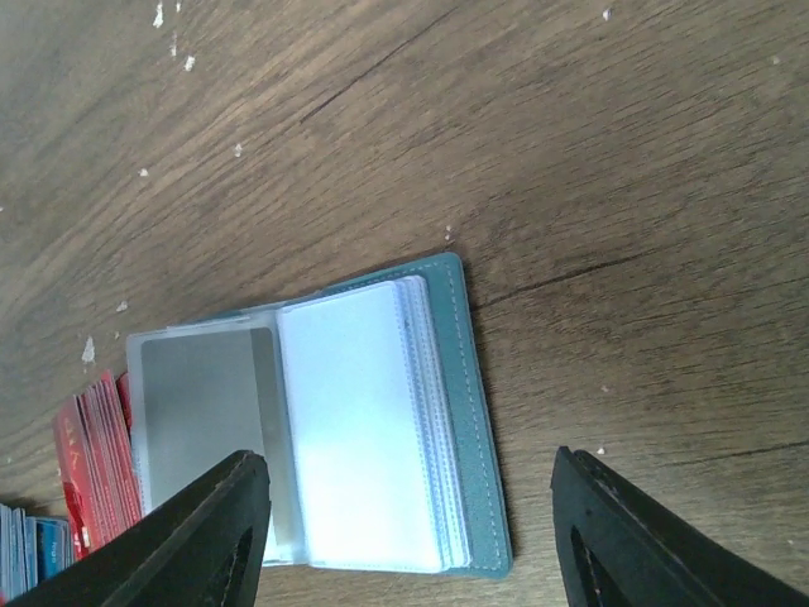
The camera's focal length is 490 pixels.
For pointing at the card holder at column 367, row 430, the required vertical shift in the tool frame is down.
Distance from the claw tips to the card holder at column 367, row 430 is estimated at 7.5cm.
